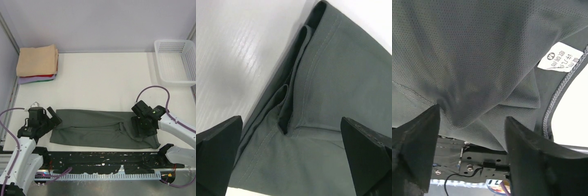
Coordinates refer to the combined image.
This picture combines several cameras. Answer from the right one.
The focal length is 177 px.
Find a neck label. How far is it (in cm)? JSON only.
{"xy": [560, 57], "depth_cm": 15.1}
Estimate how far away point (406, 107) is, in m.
0.190
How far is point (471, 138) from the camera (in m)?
0.201
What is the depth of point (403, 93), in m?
0.162
